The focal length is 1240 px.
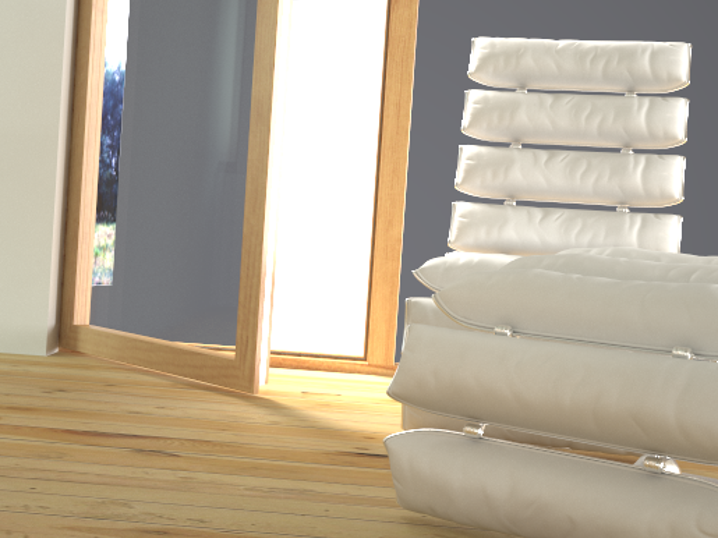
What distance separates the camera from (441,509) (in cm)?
183

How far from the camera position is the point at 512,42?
329 centimetres

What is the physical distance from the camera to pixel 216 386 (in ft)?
10.5

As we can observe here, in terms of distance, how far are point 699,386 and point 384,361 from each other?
6.90 ft

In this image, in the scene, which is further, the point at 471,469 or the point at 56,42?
the point at 56,42

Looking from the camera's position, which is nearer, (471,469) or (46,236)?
(471,469)

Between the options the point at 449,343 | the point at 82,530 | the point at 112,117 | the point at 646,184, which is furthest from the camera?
the point at 112,117

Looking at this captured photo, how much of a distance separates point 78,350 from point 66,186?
1.62 ft

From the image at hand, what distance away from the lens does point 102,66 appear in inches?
140

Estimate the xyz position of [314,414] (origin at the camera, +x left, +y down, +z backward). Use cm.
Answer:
(10, 34, -286)

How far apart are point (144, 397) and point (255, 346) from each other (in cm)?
30

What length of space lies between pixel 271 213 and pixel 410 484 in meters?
1.29

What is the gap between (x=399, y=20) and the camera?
11.9ft

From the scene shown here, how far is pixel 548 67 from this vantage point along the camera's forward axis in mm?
3251

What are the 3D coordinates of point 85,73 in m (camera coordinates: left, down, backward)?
(0.81, -0.58, -3.60)

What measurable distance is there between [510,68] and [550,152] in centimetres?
27

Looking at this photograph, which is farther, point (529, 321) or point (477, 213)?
point (477, 213)

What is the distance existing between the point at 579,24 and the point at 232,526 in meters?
2.29

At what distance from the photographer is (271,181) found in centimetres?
299

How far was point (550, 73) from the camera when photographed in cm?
326

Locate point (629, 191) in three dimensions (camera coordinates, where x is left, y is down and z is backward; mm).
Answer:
(-672, -193, -3110)

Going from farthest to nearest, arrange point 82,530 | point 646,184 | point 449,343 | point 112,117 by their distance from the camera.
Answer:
point 112,117
point 646,184
point 449,343
point 82,530

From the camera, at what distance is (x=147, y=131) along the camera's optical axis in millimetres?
3388
